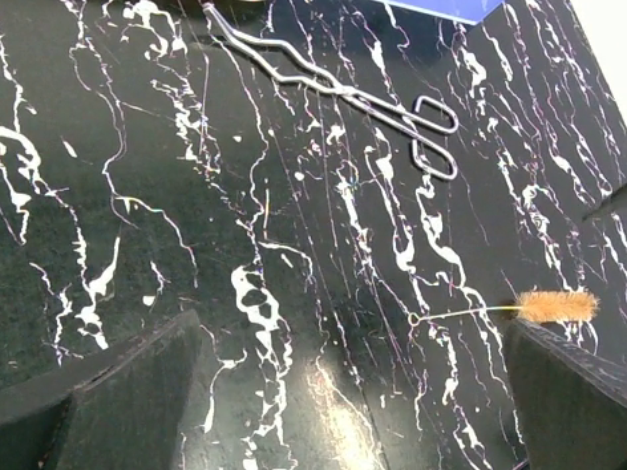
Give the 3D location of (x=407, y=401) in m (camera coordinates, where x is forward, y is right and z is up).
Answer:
(0.349, 0.065, -0.116)

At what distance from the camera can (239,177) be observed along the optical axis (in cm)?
34.8

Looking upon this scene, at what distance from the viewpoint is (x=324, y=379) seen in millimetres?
327

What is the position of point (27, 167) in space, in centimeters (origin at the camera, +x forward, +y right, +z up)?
(29.0, -15.1, 3.5)

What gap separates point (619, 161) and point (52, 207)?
1.986ft

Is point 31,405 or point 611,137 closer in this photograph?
point 31,405

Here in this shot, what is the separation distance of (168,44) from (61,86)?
0.077m

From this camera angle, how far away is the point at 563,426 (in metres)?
0.103

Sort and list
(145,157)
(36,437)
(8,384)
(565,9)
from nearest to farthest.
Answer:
(36,437) → (8,384) → (145,157) → (565,9)

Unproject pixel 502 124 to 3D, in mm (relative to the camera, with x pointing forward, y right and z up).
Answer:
(509, 190, 111)

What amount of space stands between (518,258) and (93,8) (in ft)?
1.237

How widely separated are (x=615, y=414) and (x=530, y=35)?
24.06 inches

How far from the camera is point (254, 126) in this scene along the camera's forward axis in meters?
0.367

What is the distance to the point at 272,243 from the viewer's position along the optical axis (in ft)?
1.126

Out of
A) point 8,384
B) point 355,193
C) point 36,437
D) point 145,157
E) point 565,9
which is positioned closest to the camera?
point 36,437

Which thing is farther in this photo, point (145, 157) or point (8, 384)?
point (145, 157)

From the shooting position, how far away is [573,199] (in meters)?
0.526

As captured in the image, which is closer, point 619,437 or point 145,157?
point 619,437

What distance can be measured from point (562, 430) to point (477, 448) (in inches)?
11.54

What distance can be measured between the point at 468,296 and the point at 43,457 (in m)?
0.371

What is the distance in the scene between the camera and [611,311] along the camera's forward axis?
496 millimetres

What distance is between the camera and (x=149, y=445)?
114 mm

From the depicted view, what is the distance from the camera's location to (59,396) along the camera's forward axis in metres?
0.087
